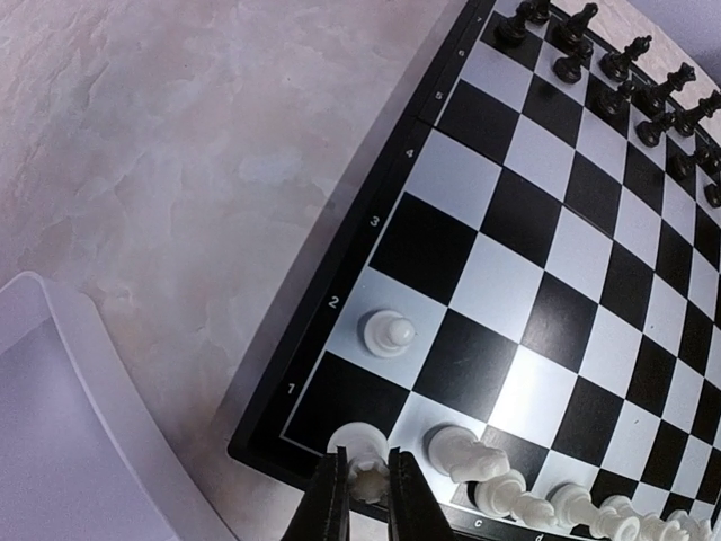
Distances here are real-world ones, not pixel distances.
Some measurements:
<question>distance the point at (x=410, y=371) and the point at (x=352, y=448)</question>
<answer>3.9 cm.</answer>
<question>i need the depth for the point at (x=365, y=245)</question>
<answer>13.6 cm.</answer>
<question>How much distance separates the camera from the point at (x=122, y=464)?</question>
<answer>12.0 cm.</answer>
